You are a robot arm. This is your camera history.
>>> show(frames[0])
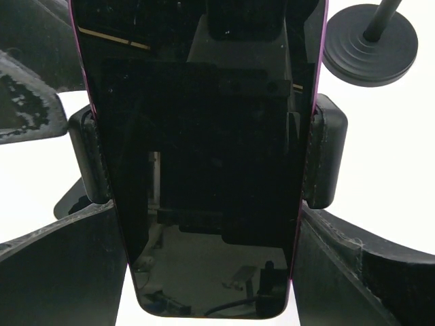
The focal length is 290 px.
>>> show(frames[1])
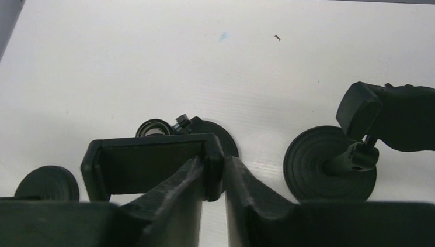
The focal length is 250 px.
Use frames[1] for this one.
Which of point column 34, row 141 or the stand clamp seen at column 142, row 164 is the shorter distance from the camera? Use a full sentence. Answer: Of the stand clamp seen at column 142, row 164 and point column 34, row 141, the one nearer the lens is the stand clamp seen at column 142, row 164.
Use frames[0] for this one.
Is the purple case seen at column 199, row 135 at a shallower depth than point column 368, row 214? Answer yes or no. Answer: yes
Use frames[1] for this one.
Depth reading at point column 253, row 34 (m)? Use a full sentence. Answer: The camera is separated from point column 253, row 34 by 0.40 metres.
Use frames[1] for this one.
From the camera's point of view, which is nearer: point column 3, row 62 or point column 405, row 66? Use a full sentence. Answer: From the camera's viewpoint, the closer of point column 3, row 62 and point column 405, row 66 is point column 405, row 66.
